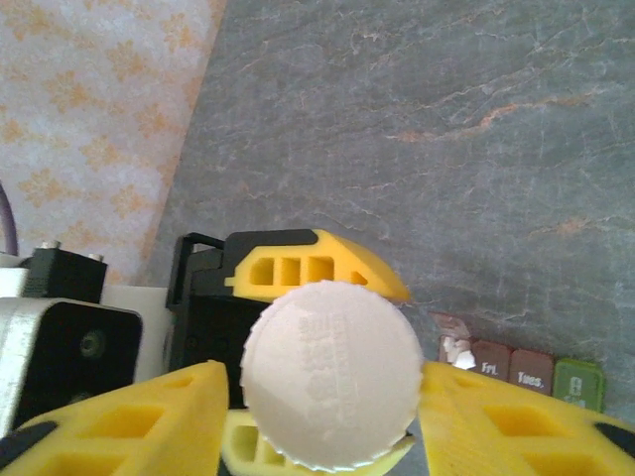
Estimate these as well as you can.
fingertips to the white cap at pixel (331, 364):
9 millimetres
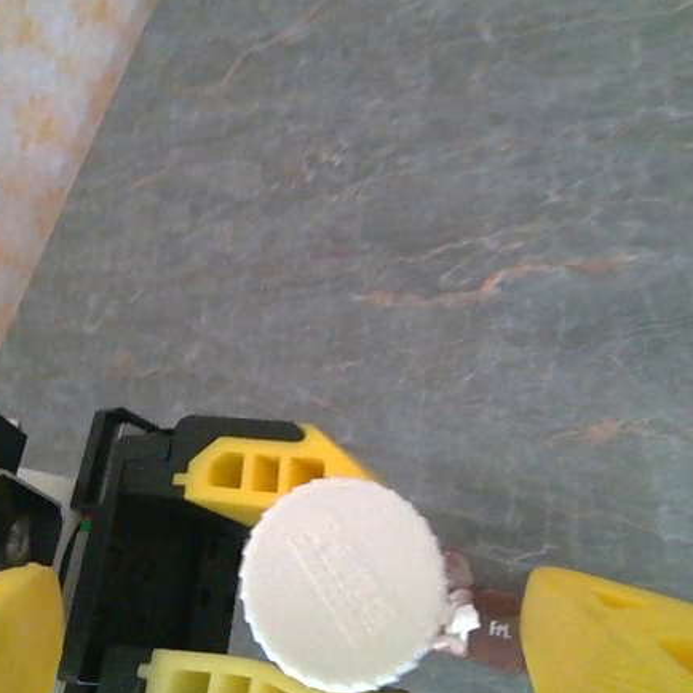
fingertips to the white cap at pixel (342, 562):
33 millimetres
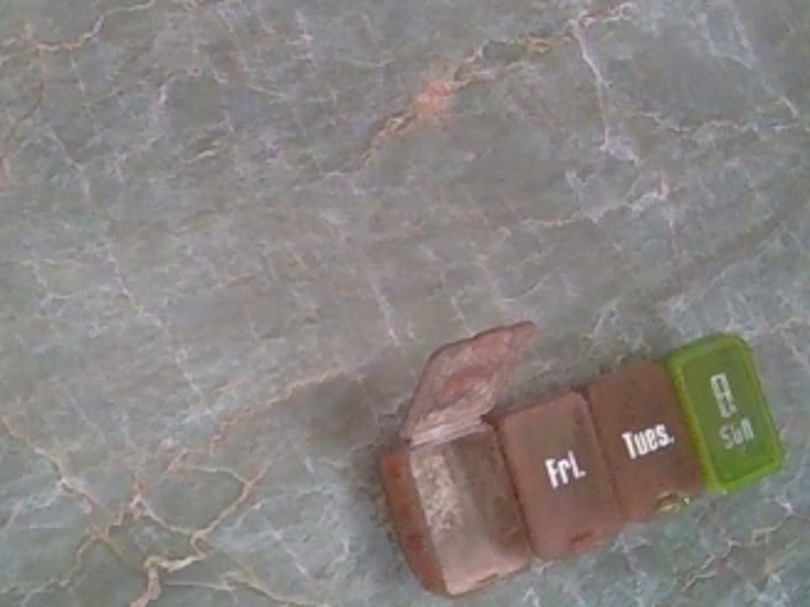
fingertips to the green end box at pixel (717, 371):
210 millimetres
